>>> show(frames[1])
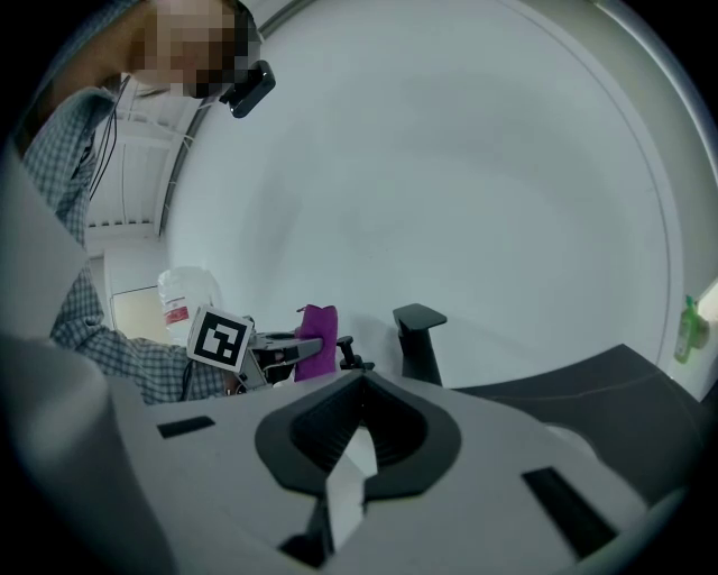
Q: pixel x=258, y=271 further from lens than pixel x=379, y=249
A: yes
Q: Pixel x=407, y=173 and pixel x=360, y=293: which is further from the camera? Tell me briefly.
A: Farther: pixel x=360, y=293
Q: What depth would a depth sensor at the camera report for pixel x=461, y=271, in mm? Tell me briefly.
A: Estimated at 241 millimeters.
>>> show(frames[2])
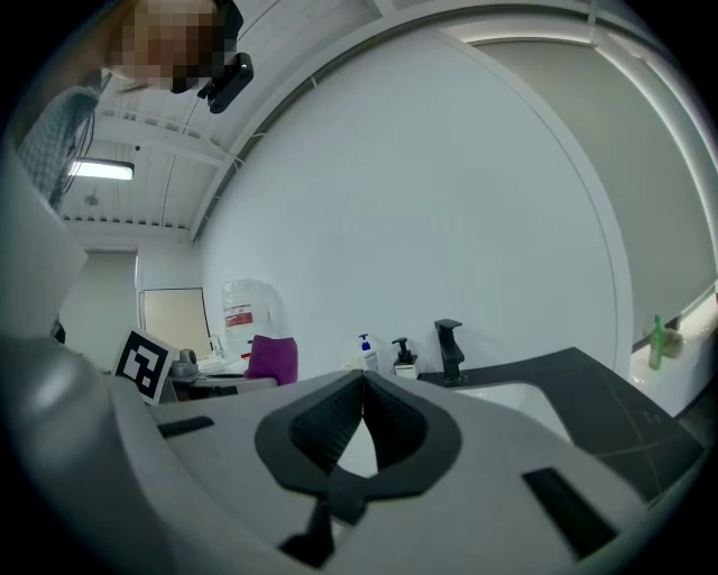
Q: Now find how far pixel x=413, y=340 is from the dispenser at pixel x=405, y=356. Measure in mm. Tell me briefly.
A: ~62 millimeters
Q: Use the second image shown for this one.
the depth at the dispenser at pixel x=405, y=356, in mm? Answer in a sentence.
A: Its depth is about 547 millimeters.
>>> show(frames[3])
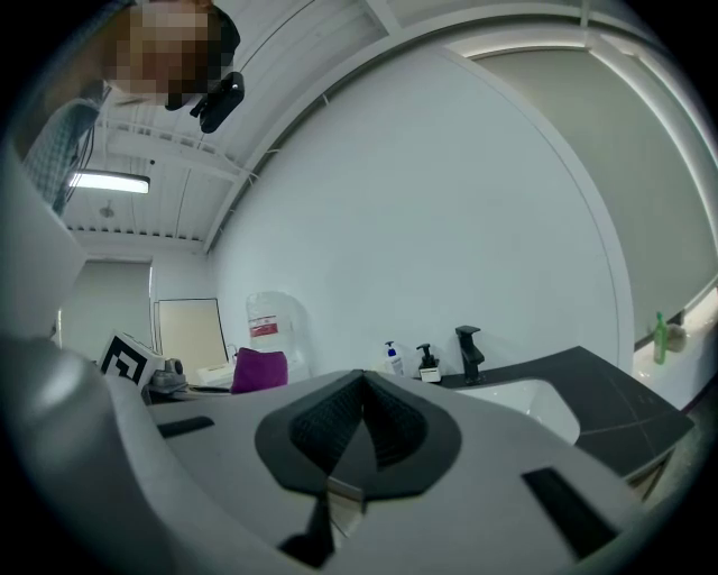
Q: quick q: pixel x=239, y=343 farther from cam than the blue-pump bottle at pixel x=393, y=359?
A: yes
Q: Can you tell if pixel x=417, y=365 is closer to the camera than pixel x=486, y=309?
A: no
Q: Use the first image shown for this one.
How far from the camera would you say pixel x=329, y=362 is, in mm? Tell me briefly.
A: Roughly 276 millimeters from the viewpoint.
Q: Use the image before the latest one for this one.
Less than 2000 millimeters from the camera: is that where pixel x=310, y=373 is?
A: yes
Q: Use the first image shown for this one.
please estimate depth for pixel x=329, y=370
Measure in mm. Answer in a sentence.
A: The depth is 274 millimeters.
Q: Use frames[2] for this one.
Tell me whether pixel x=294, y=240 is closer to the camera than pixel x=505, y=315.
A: no
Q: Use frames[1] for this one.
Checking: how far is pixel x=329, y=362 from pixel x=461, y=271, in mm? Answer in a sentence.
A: The distance is about 264 millimeters.
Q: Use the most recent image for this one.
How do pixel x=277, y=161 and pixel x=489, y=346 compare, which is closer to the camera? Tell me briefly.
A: Looks like pixel x=489, y=346.
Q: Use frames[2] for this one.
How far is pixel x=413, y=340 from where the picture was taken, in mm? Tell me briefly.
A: Approximately 566 millimeters.
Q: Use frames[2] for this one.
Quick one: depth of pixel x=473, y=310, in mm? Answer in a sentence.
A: The depth is 466 millimeters.
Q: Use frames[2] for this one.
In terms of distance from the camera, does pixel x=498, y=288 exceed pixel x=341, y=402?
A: yes
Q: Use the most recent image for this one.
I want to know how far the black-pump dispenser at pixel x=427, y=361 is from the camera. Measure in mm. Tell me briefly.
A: Somewhere near 585 millimeters.
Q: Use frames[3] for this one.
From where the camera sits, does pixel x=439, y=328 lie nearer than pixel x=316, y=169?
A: yes
